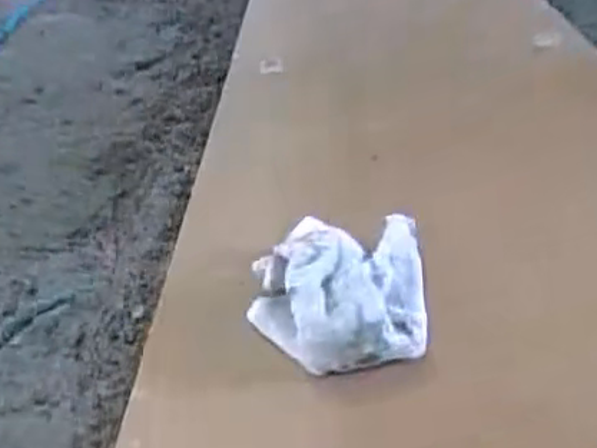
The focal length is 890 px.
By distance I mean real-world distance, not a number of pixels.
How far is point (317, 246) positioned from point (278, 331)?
8.7 centimetres

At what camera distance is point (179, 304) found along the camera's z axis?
0.899 metres

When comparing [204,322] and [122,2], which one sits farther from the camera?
[122,2]

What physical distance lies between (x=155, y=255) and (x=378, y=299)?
0.351 m

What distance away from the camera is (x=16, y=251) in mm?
1165

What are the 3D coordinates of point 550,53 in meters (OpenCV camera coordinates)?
(0.407, -0.276, 1.452)

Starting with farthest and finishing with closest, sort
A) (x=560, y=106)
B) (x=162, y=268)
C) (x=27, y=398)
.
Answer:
(x=560, y=106), (x=162, y=268), (x=27, y=398)

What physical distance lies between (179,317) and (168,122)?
0.547 m

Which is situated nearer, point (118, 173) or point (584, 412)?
point (584, 412)

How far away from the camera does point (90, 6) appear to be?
2292mm

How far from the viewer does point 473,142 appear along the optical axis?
1496 millimetres

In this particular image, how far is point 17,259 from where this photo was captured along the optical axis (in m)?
1.137

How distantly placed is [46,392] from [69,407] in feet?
0.155

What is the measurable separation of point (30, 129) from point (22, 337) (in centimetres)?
64.8

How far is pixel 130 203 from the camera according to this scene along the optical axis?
119.3cm

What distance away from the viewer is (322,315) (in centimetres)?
70.9

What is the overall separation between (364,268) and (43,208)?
66.8 cm

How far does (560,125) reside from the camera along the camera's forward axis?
149.2cm

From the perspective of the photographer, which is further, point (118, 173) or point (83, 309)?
point (118, 173)

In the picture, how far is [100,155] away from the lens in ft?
4.605

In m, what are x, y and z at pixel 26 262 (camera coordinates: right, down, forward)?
(-0.349, 0.050, 1.124)

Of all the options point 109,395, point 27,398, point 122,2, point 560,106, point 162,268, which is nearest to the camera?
point 109,395

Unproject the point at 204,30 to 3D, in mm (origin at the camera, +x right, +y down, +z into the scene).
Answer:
(-207, -424, 1925)
